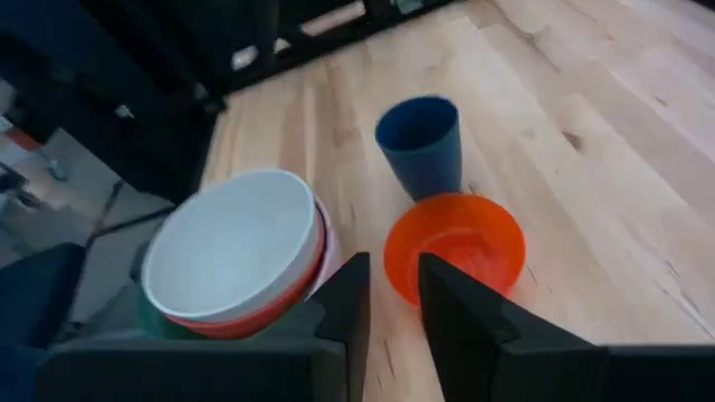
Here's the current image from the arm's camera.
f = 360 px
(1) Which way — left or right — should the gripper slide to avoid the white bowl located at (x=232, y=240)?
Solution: right
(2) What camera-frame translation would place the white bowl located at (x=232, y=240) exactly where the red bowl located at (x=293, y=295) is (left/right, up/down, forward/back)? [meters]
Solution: right by 0.076m, then down by 0.032m, then back by 0.090m
